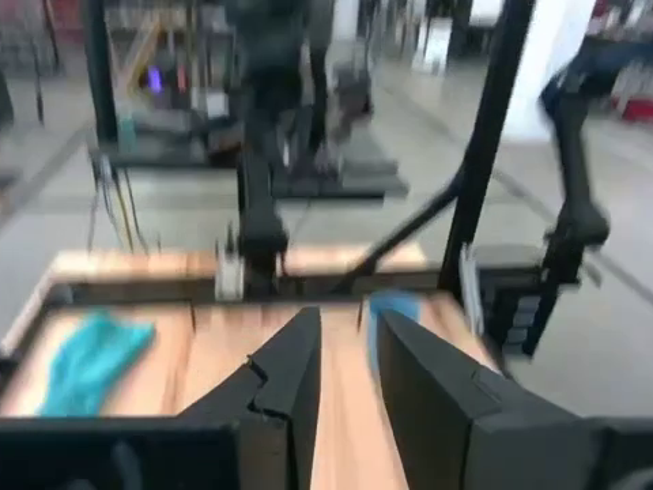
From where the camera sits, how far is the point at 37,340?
67.2cm

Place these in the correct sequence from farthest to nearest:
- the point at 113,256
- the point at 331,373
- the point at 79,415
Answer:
the point at 113,256, the point at 331,373, the point at 79,415

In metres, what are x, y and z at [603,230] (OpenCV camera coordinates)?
(0.498, -0.026, 0.807)

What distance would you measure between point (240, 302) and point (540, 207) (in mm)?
2851

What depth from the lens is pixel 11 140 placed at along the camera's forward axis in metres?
3.729

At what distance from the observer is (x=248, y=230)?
0.711 metres

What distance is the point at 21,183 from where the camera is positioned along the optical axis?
9.901 feet

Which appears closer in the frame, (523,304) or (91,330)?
(91,330)

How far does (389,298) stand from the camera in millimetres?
830

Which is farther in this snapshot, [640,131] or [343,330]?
[640,131]

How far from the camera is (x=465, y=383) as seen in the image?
68mm

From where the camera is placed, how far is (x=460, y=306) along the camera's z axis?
2.689 feet

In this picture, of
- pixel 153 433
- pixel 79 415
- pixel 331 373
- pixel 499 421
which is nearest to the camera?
pixel 153 433

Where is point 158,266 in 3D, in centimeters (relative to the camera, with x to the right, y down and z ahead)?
(-33.4, 4.2, 86.1)

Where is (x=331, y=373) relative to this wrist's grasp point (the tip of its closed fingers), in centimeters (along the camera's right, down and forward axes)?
(0.1, 17.4, 55.6)

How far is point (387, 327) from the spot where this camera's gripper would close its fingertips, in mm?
16

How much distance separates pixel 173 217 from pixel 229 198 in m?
0.432

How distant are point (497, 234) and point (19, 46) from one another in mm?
4736

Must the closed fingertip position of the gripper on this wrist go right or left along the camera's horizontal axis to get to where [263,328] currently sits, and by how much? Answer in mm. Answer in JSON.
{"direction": "left", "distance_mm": 113}

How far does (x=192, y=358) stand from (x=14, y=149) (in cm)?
390.7

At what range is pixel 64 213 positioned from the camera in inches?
105.54

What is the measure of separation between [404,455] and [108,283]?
82.6cm

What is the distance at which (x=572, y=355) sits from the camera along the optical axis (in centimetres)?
186.3

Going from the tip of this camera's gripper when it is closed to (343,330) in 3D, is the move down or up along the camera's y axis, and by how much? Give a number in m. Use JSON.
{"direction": "down", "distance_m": 0.125}

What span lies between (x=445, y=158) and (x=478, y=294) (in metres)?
3.045

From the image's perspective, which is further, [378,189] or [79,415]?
[378,189]

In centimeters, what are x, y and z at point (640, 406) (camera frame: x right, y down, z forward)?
(116.3, 59.9, 165.7)
